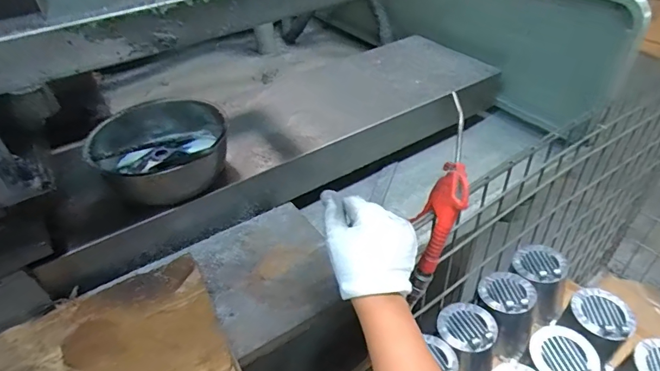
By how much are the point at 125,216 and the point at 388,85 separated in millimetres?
509

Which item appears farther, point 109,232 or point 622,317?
point 622,317

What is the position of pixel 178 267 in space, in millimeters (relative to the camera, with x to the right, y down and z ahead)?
(-202, 109, 558)

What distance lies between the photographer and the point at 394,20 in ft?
3.399

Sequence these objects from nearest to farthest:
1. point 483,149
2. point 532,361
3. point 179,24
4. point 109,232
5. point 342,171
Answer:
point 179,24, point 109,232, point 532,361, point 342,171, point 483,149

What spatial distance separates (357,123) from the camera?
0.718m

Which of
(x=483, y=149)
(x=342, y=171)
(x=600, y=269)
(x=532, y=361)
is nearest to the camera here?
(x=532, y=361)

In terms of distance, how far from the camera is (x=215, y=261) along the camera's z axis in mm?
566

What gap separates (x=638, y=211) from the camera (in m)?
1.174

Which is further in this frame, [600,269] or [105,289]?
[600,269]

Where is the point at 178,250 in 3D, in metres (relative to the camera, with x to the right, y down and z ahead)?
(-0.217, 0.094, 0.602)

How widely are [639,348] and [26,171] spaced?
0.848 metres

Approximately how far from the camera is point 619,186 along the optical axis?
92.5 cm

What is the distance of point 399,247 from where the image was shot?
41.6 centimetres

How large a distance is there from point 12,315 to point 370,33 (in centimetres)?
106.8

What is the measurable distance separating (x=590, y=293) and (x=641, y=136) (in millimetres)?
372

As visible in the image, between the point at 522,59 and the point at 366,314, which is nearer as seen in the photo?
the point at 366,314

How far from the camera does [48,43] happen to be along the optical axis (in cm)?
33.5

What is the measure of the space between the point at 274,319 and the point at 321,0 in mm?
363

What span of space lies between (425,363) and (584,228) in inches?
30.04

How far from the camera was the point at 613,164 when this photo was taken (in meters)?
0.819

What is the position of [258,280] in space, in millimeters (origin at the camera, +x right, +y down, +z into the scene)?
(-91, 121, 534)

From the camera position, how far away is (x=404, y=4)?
3.283ft
